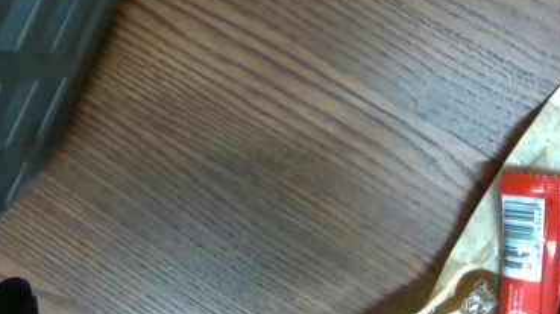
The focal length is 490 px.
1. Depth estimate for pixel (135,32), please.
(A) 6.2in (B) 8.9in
B
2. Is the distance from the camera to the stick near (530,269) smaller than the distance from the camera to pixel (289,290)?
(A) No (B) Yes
B
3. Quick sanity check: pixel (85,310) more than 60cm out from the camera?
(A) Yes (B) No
B
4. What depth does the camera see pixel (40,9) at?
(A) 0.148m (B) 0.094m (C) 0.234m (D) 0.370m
A
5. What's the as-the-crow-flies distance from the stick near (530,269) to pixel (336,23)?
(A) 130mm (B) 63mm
A
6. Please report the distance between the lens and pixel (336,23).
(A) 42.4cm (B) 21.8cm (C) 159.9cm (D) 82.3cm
B
